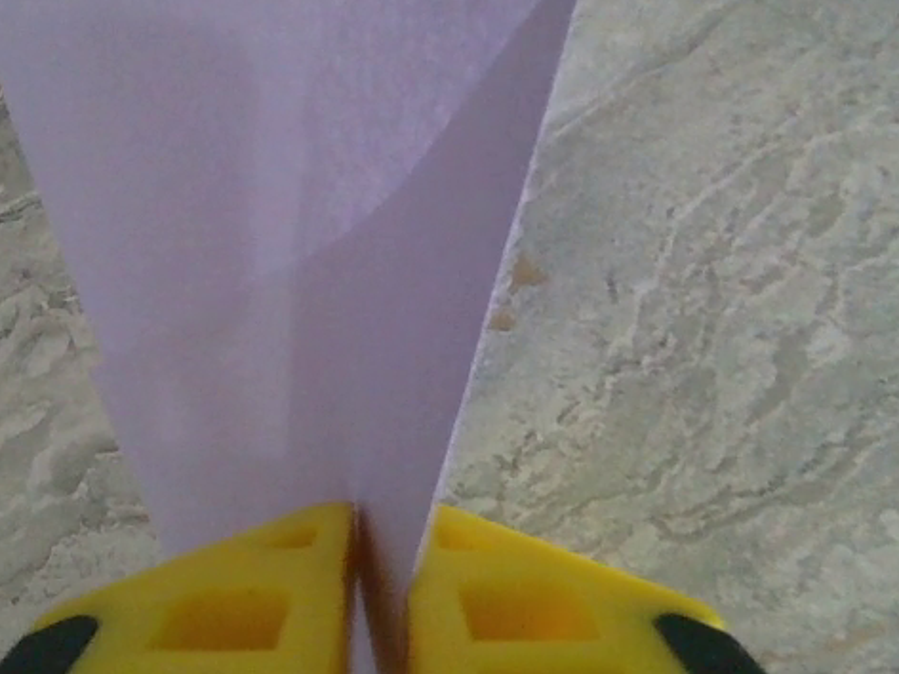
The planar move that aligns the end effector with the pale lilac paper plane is 15 millimetres to the left and 54 millimetres up.
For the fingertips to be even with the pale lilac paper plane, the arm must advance 42 millimetres.
